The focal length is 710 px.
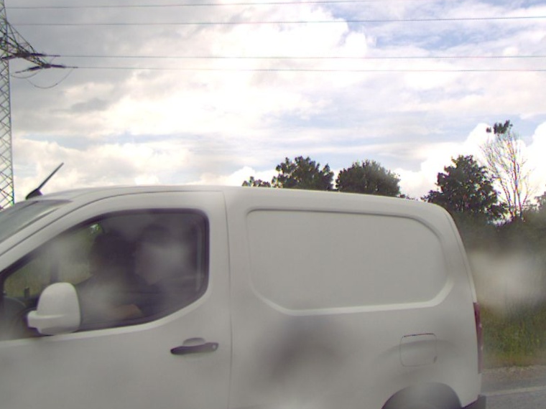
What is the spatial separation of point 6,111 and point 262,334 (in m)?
56.2

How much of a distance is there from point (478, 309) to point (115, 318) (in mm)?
2257

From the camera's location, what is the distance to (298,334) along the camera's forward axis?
3507mm

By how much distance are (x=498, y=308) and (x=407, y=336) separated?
2.51 ft

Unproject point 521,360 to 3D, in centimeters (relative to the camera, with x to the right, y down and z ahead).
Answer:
(152, 93, 440)

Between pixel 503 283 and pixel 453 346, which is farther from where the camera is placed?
pixel 503 283

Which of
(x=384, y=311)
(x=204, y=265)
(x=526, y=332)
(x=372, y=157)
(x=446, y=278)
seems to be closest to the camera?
(x=204, y=265)

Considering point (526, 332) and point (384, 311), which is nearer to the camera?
point (384, 311)

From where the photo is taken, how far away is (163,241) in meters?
3.26

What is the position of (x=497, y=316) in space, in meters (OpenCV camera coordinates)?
(1.35, 0.66, 4.33)

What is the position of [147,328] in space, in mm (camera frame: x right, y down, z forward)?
(-570, 545, 3157)

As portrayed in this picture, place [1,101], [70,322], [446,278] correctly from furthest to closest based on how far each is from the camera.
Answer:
[1,101], [446,278], [70,322]

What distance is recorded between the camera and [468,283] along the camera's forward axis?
4.30m

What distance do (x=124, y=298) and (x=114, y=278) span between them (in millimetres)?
152

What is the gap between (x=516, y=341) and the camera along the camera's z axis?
4.41m

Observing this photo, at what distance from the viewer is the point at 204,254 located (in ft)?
11.2

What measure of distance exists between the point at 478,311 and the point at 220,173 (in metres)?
1.84

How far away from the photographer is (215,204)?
3.50m

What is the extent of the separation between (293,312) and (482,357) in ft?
4.47

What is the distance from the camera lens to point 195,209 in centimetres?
360

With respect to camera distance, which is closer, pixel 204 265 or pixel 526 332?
pixel 204 265

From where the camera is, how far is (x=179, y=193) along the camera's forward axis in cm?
421

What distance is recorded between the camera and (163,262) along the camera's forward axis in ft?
10.7
